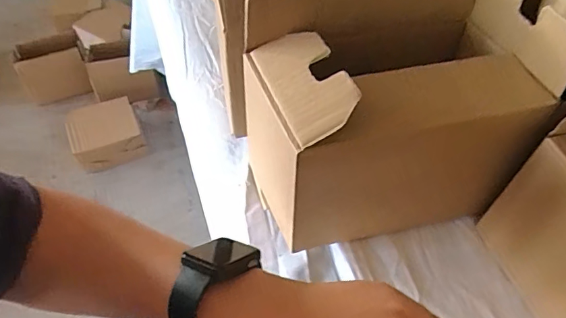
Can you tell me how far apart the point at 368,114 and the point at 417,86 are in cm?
5.6

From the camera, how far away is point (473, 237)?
501 millimetres

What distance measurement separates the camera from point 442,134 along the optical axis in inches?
15.12

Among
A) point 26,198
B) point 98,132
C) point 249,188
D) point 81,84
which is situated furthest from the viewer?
point 81,84

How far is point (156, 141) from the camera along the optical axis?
1340mm

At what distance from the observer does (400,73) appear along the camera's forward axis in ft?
1.316

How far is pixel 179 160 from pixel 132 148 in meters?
0.133

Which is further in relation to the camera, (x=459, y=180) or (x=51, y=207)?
(x=459, y=180)

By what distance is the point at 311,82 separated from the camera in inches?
14.92

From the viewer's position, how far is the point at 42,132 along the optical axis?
1337 mm

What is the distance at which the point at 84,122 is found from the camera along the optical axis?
4.386 ft

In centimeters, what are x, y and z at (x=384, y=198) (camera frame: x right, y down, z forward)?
(9.9, 3.9, 44.9)

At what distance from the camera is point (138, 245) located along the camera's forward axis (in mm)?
299

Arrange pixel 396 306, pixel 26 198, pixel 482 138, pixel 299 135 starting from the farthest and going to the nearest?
1. pixel 482 138
2. pixel 299 135
3. pixel 26 198
4. pixel 396 306

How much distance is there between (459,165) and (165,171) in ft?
3.424

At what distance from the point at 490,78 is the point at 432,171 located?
0.097m

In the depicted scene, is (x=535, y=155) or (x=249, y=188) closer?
(x=535, y=155)

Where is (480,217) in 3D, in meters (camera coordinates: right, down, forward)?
(0.215, 0.063, 0.499)

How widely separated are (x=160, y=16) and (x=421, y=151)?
1034 millimetres

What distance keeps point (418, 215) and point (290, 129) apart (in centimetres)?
19.9

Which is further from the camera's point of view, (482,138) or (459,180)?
(459,180)

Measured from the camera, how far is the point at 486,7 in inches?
17.04

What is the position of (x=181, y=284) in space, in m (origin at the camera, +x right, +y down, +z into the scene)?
(-0.057, 0.071, 0.262)
